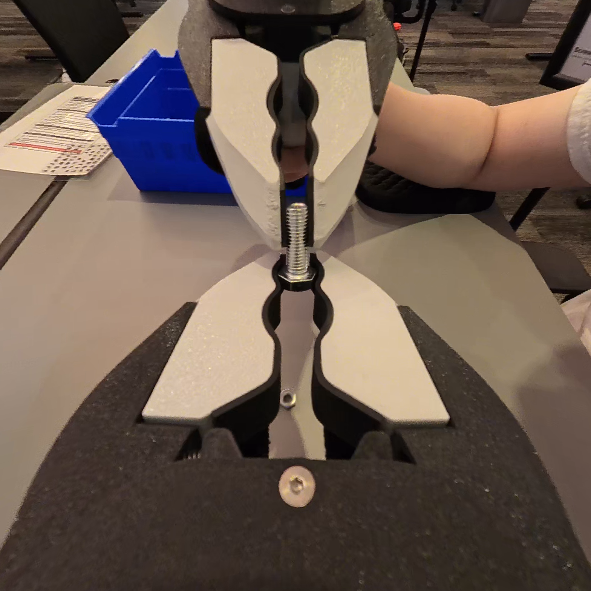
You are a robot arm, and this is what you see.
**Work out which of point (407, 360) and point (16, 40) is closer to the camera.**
point (407, 360)

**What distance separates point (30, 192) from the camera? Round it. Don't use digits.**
forty centimetres

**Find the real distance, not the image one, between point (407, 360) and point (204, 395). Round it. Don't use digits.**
five centimetres

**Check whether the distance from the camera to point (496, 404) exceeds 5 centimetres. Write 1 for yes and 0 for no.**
1

